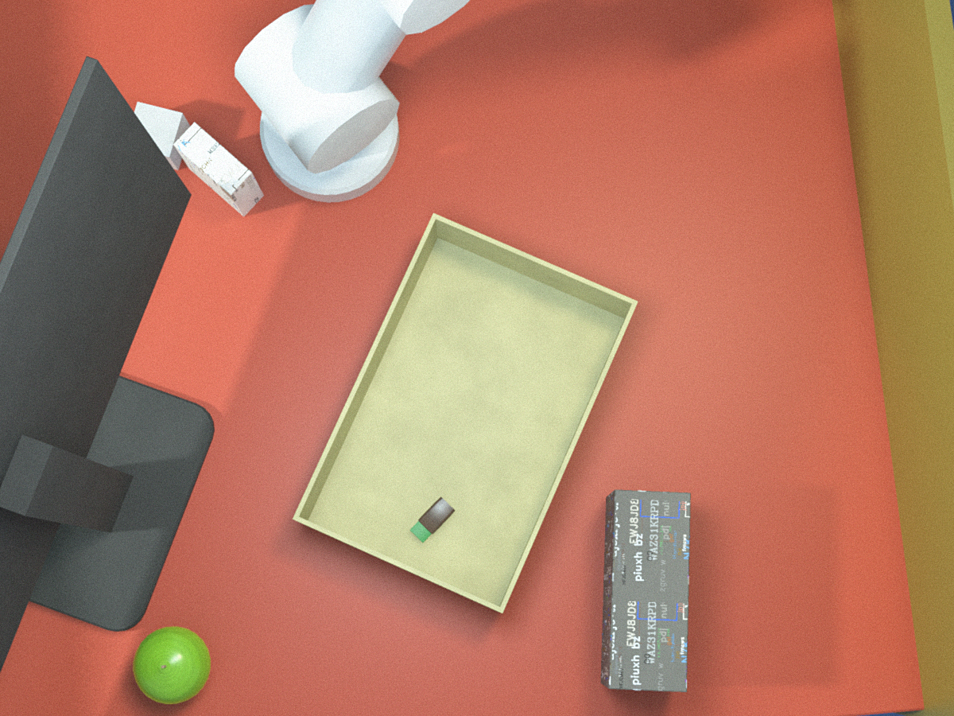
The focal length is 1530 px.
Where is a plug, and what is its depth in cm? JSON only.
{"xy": [432, 519], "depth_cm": 140.0}
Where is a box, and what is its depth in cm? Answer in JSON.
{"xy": [645, 590], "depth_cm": 130.6}
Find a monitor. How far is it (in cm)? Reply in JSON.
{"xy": [72, 367], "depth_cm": 121.0}
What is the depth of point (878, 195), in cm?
139.0
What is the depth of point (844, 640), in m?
1.393
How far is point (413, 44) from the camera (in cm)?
148.3
